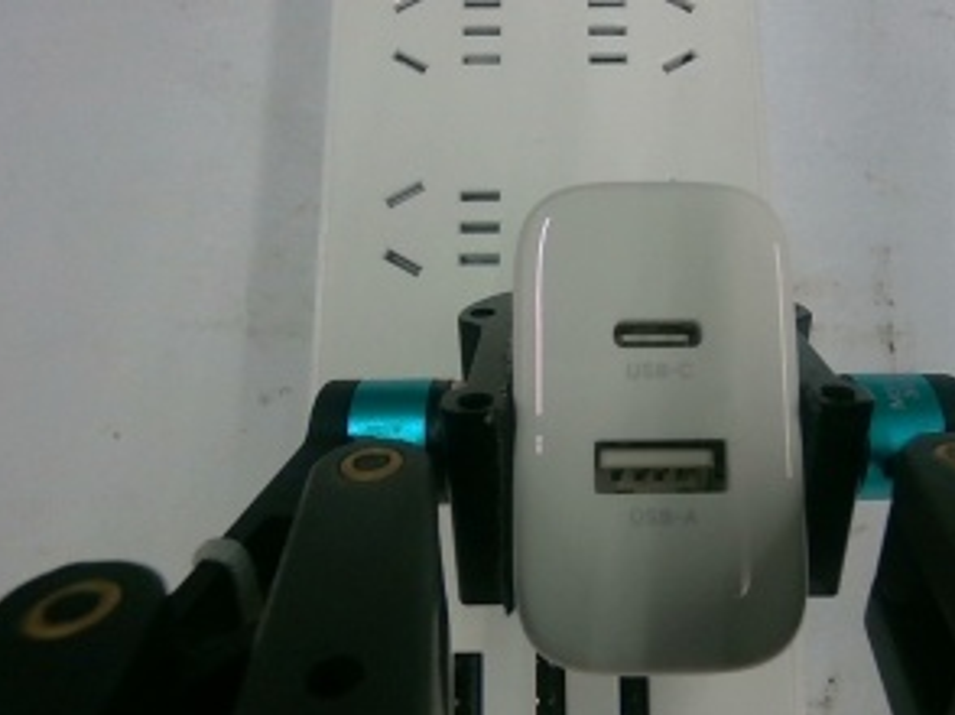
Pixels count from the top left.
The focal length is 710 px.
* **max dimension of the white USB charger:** 6.0 centimetres
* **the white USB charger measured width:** 3.4 centimetres
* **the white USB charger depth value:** 8.5 centimetres
